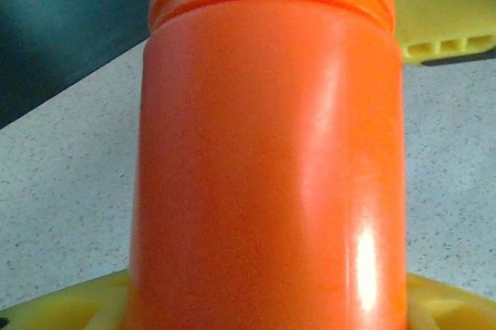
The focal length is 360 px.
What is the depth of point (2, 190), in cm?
36.8
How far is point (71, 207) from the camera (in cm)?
34.9
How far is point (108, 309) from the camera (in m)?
0.063
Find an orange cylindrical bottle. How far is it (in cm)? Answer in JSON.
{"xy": [267, 255], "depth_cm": 4.9}
